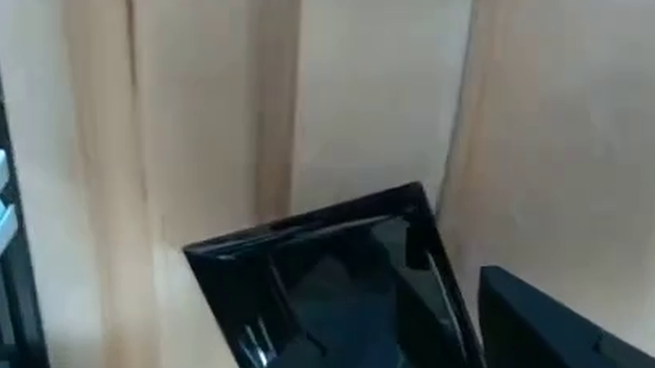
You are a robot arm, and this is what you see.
Which is closest to the camera between the point at (515, 341) and the square black mini plate at (336, 284)?
A. the square black mini plate at (336, 284) B. the point at (515, 341)
B
Range to the point at (157, 26)?
A. 0.114 meters B. 0.227 meters
A
Which lies at the greater depth: the point at (470, 200) or the point at (567, 352)?
A. the point at (567, 352) B. the point at (470, 200)
B
Need depth of the point at (483, 284) from the camera.
A. 0.096 meters B. 0.202 meters C. 0.022 meters D. 0.046 meters
A
